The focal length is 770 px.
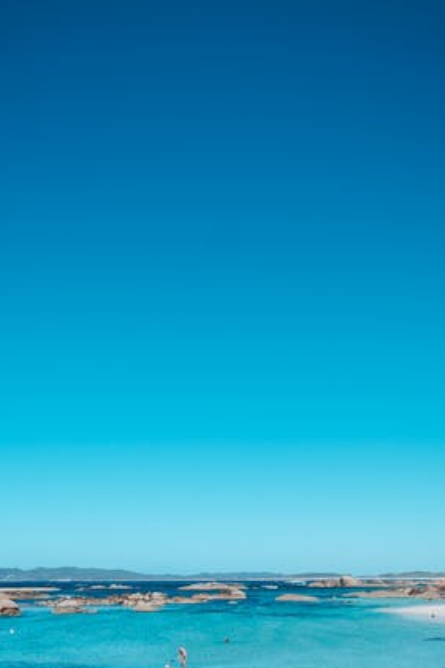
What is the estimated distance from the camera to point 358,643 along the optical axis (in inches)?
2455

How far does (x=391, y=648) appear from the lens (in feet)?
189

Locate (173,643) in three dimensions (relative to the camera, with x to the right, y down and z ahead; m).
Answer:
(-4.33, 27.69, 65.54)

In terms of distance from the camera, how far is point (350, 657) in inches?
2038

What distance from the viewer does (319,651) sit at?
57.0 metres

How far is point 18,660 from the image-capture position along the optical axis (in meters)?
52.3

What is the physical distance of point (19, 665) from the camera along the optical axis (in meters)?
49.6

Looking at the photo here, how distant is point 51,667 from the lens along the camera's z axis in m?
48.7

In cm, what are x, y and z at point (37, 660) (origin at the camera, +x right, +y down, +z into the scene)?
(-1325, 2353, 5238)

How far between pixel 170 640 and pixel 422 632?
79.3 ft

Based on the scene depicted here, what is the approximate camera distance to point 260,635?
73.5 meters

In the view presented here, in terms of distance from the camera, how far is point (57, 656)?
2167 inches

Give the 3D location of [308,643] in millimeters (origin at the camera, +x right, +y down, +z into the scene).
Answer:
(7459, 27031, 64227)
